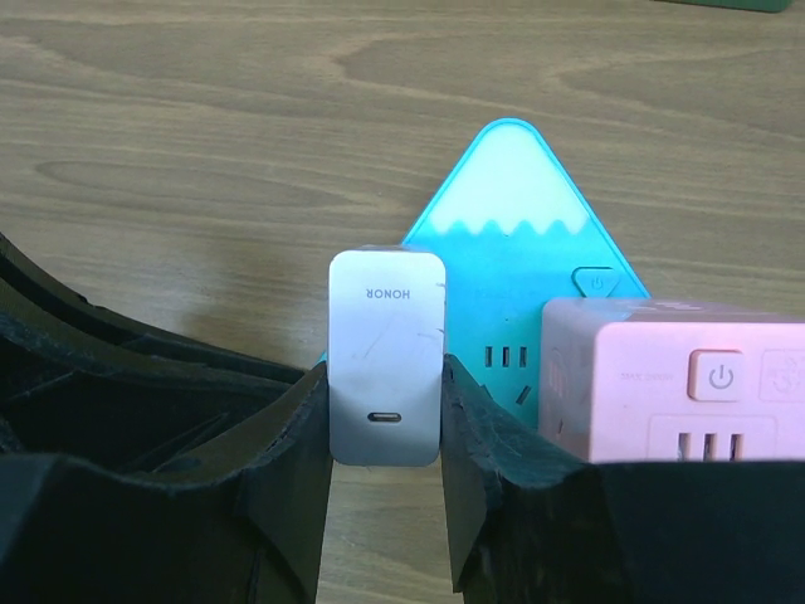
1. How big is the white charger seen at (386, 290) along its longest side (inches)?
2.1 in.
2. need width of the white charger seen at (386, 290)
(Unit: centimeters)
2.9 cm.
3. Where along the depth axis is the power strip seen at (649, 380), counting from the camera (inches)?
4.6 in.
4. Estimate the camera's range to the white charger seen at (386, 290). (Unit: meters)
0.123 m.
